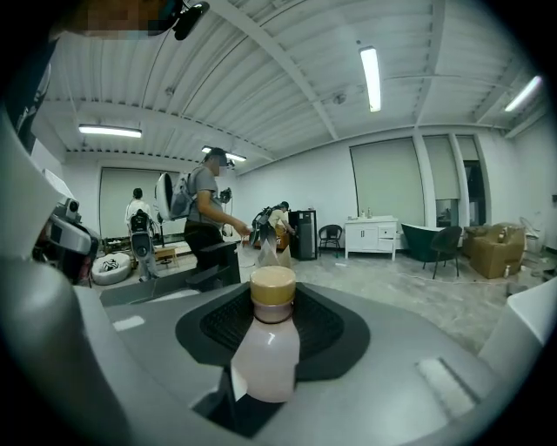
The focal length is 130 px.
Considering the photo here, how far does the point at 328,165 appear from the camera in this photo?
119.99 inches

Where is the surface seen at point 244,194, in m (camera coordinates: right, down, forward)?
(-1.284, -1.029, 4.835)

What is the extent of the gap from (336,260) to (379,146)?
2.747 m

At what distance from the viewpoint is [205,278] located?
0.258m

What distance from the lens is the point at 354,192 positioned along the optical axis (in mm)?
2771

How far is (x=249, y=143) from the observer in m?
2.961

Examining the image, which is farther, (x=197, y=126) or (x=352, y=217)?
(x=352, y=217)

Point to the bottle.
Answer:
(268, 342)

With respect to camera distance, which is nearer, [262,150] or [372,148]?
[372,148]

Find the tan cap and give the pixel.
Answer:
[271, 287]

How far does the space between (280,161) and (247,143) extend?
4.023ft

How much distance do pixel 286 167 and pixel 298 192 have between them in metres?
0.852

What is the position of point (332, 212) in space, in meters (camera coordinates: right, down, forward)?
(1.330, -0.241, 3.103)

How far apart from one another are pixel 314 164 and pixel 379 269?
2819 millimetres

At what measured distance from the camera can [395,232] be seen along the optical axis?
1913 millimetres

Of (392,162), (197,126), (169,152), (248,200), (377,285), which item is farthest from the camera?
(248,200)

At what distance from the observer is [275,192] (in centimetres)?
400.6

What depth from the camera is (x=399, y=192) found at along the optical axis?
2215 mm

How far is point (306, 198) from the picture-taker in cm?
344.6
